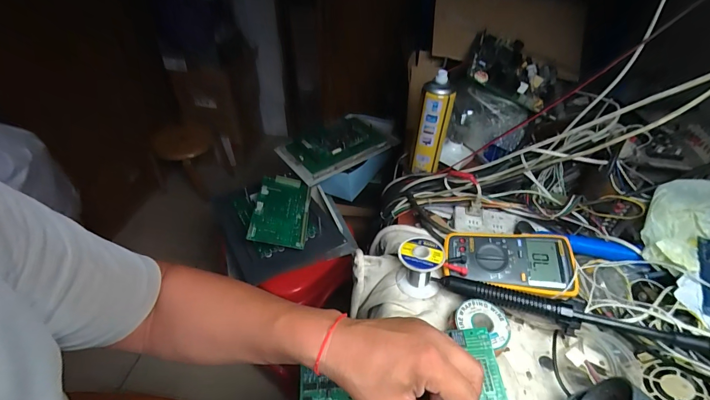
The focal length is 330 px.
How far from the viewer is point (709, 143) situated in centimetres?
54.2

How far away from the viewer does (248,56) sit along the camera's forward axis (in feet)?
4.512

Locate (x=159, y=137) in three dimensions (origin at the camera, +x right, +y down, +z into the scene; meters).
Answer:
(-0.852, -0.271, 1.438)

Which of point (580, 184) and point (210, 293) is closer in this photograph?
point (210, 293)

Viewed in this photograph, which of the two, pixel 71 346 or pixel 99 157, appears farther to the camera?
pixel 99 157

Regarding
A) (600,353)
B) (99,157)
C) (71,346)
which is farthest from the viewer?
(99,157)

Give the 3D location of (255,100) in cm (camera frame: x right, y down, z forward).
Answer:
(-45.0, -45.3, 149.9)

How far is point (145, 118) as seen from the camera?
1.390m

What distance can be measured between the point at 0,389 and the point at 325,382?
0.897 ft

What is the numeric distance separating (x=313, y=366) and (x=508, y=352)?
0.938 feet

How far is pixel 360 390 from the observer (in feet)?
0.848

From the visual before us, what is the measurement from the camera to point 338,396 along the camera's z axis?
0.371 meters

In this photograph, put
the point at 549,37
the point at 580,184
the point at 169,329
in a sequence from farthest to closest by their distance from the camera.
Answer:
1. the point at 549,37
2. the point at 580,184
3. the point at 169,329

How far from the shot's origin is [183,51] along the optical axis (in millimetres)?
1291

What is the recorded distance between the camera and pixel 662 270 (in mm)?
484

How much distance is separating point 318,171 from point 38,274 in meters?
0.659

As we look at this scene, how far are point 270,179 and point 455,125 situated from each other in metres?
0.449

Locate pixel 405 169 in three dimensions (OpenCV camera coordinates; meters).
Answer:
(0.116, -0.070, 0.751)

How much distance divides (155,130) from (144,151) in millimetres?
105

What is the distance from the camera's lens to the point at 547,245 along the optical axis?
19.12 inches

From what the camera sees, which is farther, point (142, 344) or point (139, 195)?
point (139, 195)

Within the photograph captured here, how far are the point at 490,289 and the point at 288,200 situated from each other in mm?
472

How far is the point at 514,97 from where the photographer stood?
69.2 cm
